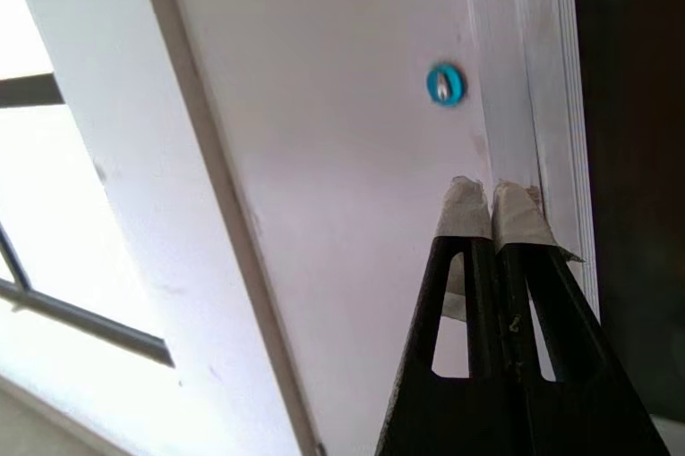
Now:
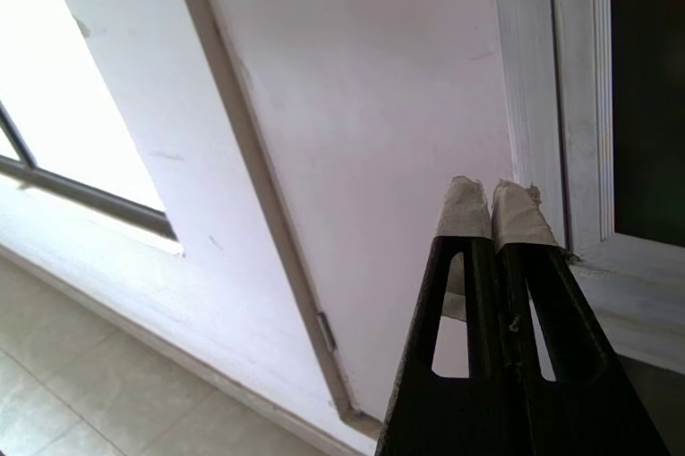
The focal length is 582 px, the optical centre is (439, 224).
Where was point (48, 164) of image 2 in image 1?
[43, 288]
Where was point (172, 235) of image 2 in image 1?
[169, 362]
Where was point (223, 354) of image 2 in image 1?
out of view
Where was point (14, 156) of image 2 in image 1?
[10, 278]
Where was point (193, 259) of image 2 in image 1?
[190, 387]
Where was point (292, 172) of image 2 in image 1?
[295, 307]
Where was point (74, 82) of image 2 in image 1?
[82, 214]
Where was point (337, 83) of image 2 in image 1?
[342, 231]
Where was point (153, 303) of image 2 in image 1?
[142, 429]
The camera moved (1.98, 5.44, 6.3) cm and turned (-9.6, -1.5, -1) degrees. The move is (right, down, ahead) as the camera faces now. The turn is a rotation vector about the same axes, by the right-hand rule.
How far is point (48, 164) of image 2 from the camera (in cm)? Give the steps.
Same point in image 1: (43, 288)
Lens distortion: small
Corrected for the turn = (43, 288) rotated by (9.6, 1.5, 1) degrees = (66, 183)
Disparity in y = 183 − 164 = 19 px
Pixels from centre = 183 − 224 = -41 px
Depth = (focal length × move down − pixels from centre × move ahead) / disparity = (582 × 5.44 − (-41) × 6.3) / 19 = (3166.08 − (-258.3)) / 19 = 3424.38 / 19 = 180.2 cm
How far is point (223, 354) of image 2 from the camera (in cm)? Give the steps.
Same point in image 1: out of view, so can't triangulate
Estimated depth ≈ 152.1 cm
